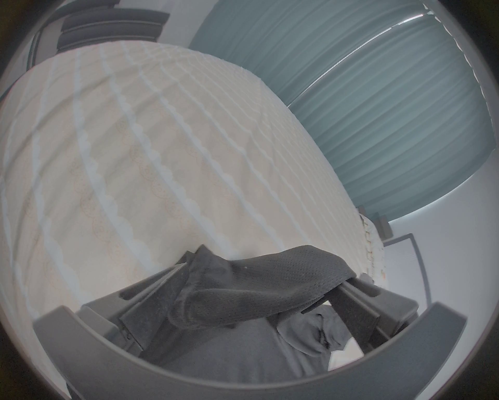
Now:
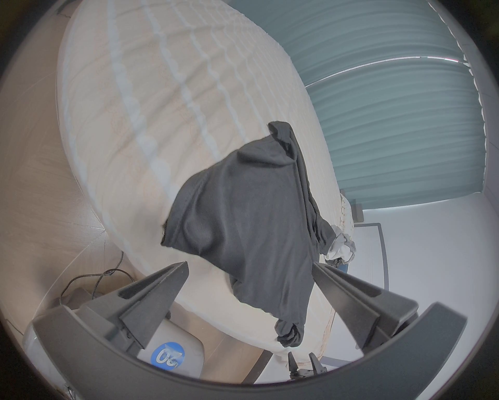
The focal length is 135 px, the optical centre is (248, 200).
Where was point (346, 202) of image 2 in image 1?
[369, 224]
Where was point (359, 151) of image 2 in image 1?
[369, 158]
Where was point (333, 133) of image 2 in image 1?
[336, 146]
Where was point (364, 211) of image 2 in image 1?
[391, 223]
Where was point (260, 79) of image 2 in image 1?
[167, 129]
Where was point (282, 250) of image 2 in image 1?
out of view
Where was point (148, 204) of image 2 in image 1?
out of view
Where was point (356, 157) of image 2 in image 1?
[368, 166]
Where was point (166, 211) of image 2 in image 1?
out of view
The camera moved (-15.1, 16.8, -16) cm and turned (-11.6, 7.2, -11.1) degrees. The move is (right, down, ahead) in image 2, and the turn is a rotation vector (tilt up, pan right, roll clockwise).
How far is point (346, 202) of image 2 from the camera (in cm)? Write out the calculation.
Same point in image 1: (369, 224)
Lens distortion: too large to triangulate
Depth ≈ 125.9 cm
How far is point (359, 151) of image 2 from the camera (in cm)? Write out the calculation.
Same point in image 1: (369, 158)
Lens distortion: too large to triangulate
Depth ≈ 121.4 cm
